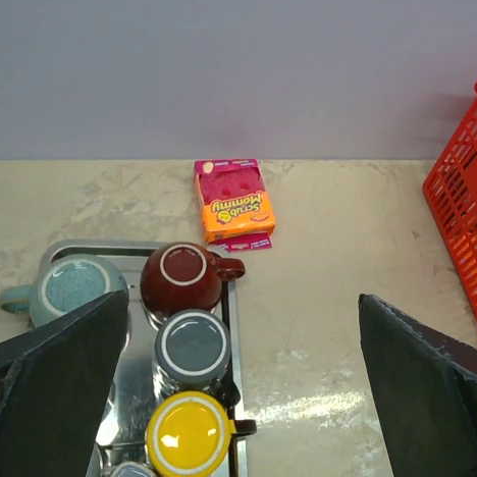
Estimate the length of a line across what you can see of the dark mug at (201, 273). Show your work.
Actual span: about 13.9 cm
Edges: (139, 286), (243, 266)
Span in the image = sqrt((243 - 139)^2 + (286 - 266)^2) = 106 px
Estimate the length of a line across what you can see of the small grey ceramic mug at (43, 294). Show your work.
Actual span: about 13.5 cm
Edges: (3, 309), (116, 268)
Span in the image = sqrt((116 - 3)^2 + (309 - 268)^2) = 120 px
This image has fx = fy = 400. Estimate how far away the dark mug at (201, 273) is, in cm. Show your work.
Depth = focal length * actual span / span in the image = 400 * 13.9 / 106 = 52.5 cm
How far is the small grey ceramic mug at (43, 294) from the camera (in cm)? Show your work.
Depth = focal length * actual span / span in the image = 400 * 13.5 / 120 = 45.0 cm
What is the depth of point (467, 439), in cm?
7.1
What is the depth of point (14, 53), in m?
0.48
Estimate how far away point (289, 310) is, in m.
0.58
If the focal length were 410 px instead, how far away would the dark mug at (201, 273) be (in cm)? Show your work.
Depth = focal length * actual span / span in the image = 410 * 13.9 / 106 = 53.8 cm
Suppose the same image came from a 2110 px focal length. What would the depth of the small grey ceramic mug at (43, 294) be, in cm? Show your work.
Depth = focal length * actual span / span in the image = 2110 * 13.5 / 120 = 237.4 cm
